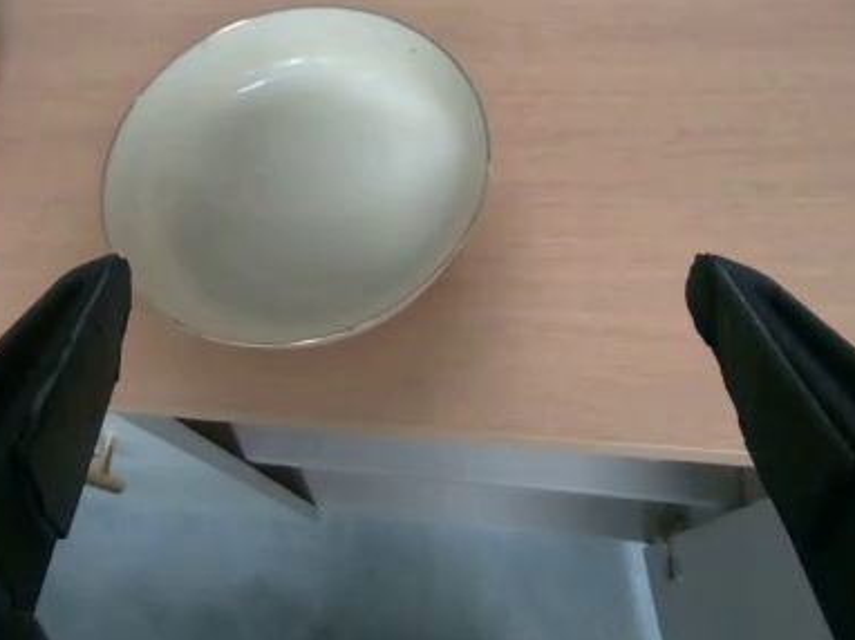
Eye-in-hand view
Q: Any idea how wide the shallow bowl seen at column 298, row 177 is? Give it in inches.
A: about 5.5 in
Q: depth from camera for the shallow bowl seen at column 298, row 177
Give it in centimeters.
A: about 28.3 cm
